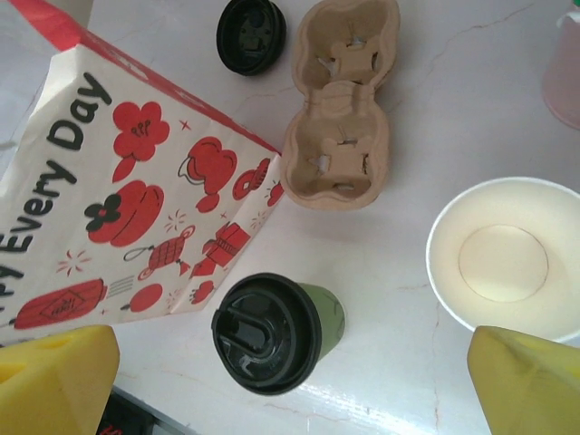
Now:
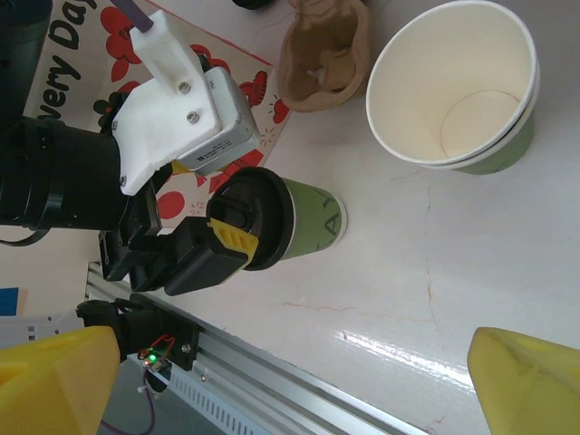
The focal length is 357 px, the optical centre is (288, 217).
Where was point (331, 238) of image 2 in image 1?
[334, 344]
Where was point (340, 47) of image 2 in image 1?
[346, 140]
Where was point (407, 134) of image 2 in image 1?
[448, 276]
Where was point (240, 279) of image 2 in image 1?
[212, 369]
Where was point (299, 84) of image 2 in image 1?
[302, 174]
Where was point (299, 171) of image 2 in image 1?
[291, 260]
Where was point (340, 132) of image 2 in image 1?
[341, 227]
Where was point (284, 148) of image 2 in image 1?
[274, 231]
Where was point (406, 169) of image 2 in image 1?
[414, 280]
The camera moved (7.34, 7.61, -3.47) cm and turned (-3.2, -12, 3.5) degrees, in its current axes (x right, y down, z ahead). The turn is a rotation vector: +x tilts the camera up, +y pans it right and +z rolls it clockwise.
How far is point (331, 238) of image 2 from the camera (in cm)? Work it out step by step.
In image 1: (334, 344)
Lens distortion: small
With the camera's turn undone = (334, 344) rotated by (3.2, 12, -3.5) degrees = (419, 322)
Disparity in x = 419 - 331 = 88 px
Pixels from centre = 419 - 288 = 131 px
Depth = (focal length * move right - pixels from centre * move ahead) / disparity = (357 * 7.34 - 131 * (-3.47)) / 88 = (2620.38 - (-454.57)) / 88 = 3074.95 / 88 = 34.9 cm
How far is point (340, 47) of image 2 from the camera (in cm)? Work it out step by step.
In image 1: (346, 140)
Lens distortion: small
With the camera's turn undone = (346, 140) rotated by (3.2, 12, -3.5) degrees = (422, 108)
Disparity in x = 422 - 340 = 82 px
Pixels from centre = 422 - 288 = 134 px
Depth = (focal length * move right - pixels from centre * move ahead) / disparity = (357 * 7.34 - 134 * (-3.47)) / 82 = (2620.38 - (-464.98)) / 82 = 3085.36 / 82 = 37.6 cm
